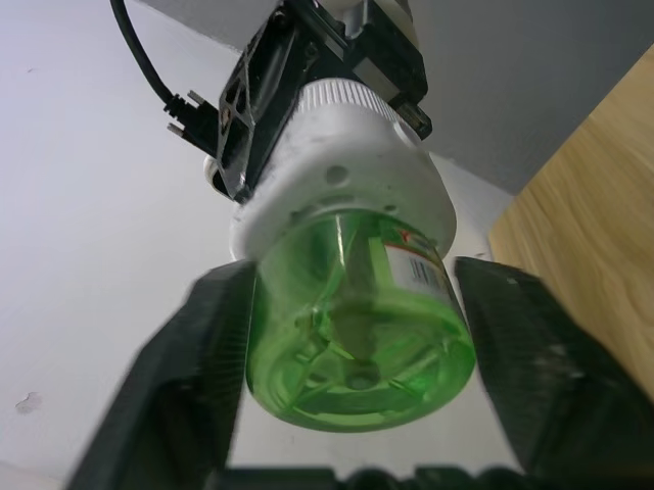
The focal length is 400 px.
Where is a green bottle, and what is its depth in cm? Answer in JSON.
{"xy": [362, 344], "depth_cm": 8.5}
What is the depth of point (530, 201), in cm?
46.9
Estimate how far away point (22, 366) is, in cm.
28.5
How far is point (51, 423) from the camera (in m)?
0.27
